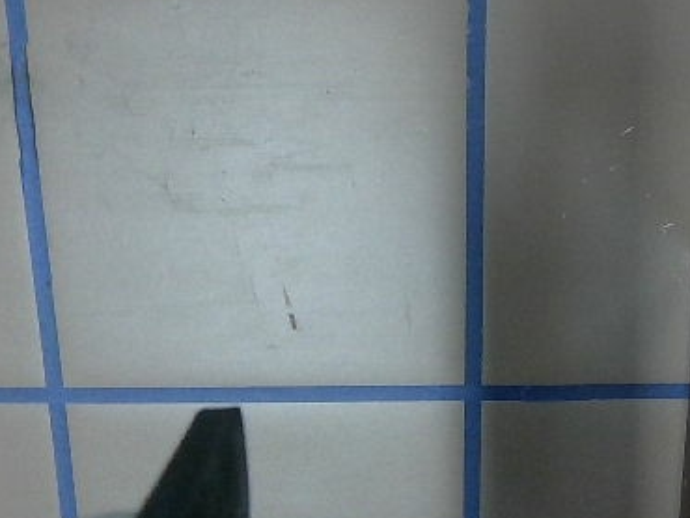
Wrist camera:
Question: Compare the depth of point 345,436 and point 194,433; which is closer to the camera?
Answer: point 194,433

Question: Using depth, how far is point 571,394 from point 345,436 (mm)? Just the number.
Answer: 131

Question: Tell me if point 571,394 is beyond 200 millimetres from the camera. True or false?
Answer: true

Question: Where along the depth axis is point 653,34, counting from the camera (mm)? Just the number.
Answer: 426

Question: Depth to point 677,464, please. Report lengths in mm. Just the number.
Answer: 496

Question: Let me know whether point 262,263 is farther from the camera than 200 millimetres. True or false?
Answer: true

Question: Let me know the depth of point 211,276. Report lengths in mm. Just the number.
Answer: 490

